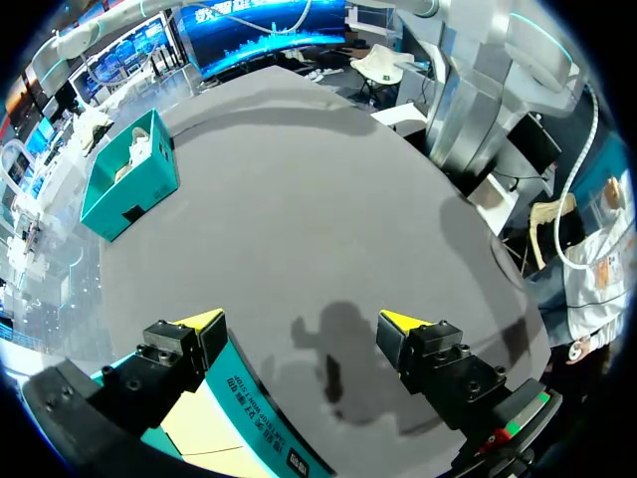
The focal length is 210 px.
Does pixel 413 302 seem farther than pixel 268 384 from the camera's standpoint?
Yes

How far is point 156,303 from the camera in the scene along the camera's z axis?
352 mm

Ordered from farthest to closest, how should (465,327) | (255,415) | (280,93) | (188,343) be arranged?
(280,93) → (465,327) → (255,415) → (188,343)

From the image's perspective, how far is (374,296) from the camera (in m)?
0.350

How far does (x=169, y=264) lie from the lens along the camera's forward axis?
0.390 meters

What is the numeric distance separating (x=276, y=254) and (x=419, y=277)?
27.6cm

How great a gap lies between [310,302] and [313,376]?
0.133 meters

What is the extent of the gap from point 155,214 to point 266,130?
39.2cm

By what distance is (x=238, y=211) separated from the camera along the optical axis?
0.435 meters

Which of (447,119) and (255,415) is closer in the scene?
(255,415)

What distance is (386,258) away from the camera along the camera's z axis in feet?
1.237

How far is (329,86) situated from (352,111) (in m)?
1.996

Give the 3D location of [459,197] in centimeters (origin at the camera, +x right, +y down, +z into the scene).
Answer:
(37.1, -10.2, 42.9)

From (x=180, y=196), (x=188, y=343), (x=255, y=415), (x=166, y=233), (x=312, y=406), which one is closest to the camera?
(x=188, y=343)

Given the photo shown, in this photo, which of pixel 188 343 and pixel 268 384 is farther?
pixel 268 384

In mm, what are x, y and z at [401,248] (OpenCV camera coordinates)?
(174, 20, 384)

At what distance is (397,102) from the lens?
1097mm

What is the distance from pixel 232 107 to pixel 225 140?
224 mm

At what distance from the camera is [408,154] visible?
48.9cm

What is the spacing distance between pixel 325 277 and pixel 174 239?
1.155ft

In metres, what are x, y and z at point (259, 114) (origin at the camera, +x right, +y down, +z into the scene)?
(-0.174, -0.411, 0.595)

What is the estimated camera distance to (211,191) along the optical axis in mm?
464

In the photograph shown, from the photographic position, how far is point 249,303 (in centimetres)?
35.4
